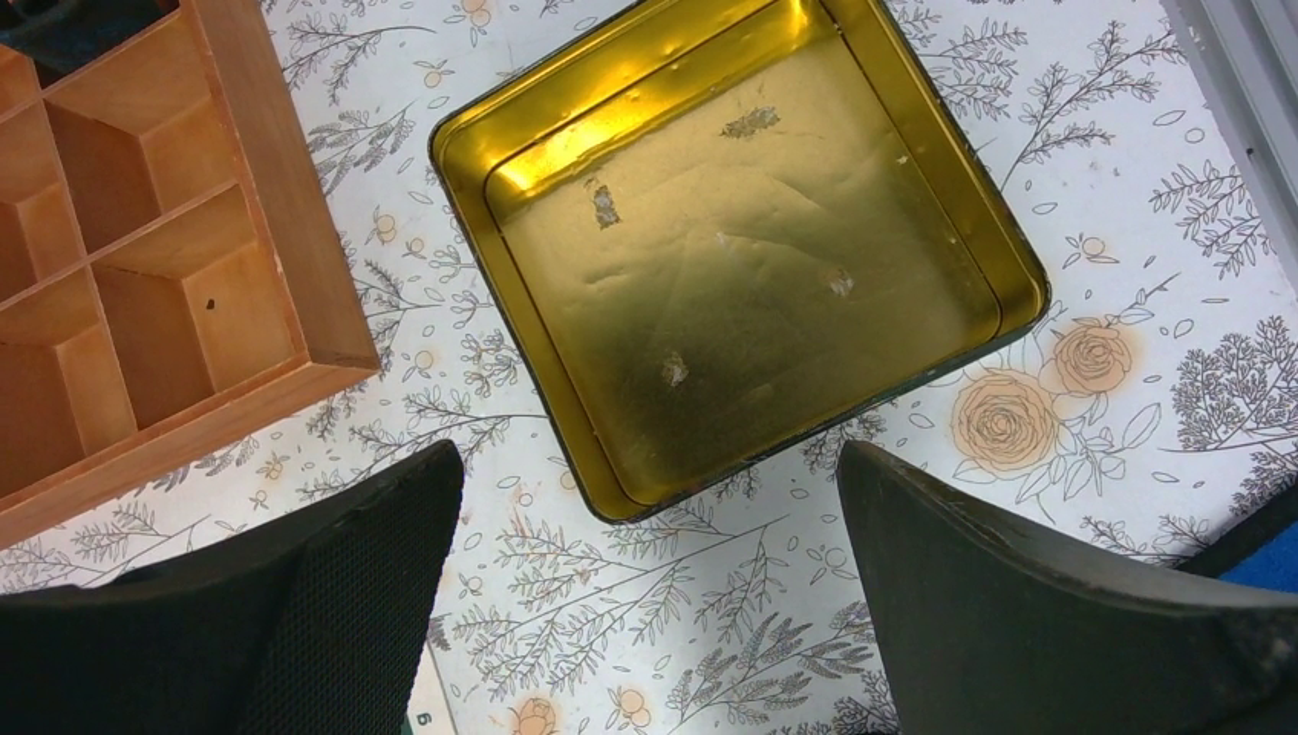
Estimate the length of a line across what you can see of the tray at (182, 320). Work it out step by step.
True size ≈ 18.3 cm
Edges: (69, 76), (191, 460)
Size in pixels = √((191 - 69)² + (460 - 76)²) = 403 px
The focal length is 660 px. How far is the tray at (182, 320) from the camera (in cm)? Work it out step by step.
Depth = focal length × true size / size in pixels = 660 × 18.3 / 403 = 30.0 cm
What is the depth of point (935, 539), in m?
0.099
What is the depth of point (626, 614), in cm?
28.1
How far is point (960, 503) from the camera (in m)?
0.102
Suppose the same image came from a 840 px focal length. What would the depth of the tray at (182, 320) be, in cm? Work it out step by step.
Depth = focal length × true size / size in pixels = 840 × 18.3 / 403 = 38.1 cm
